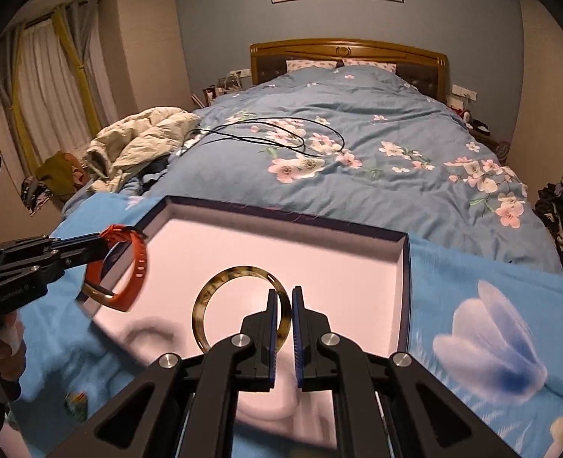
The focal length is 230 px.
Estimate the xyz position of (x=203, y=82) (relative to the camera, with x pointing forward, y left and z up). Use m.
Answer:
(2.281, 0.938, 1.764)

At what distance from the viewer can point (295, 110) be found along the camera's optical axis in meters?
0.804

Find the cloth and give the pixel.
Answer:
(490, 317)

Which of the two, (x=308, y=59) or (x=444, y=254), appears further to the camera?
(x=308, y=59)

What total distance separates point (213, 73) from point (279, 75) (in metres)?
0.898

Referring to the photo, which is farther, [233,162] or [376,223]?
[233,162]

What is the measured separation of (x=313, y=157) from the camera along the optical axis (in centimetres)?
57.9

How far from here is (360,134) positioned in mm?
756

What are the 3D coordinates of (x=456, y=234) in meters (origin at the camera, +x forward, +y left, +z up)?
(0.347, -0.328, -0.006)

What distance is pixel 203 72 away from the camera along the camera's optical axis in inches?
85.81

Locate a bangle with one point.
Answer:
(221, 291)

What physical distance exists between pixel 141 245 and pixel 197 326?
70 millimetres

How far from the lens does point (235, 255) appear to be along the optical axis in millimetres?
237

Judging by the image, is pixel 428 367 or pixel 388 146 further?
pixel 388 146

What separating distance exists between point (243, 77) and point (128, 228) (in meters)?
2.550

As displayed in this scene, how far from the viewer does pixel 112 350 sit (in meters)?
0.159

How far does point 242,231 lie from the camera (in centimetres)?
26.3

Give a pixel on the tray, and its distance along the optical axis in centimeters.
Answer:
(404, 279), 17.2 centimeters

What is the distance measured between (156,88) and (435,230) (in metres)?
2.742

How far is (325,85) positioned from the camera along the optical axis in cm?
120.5
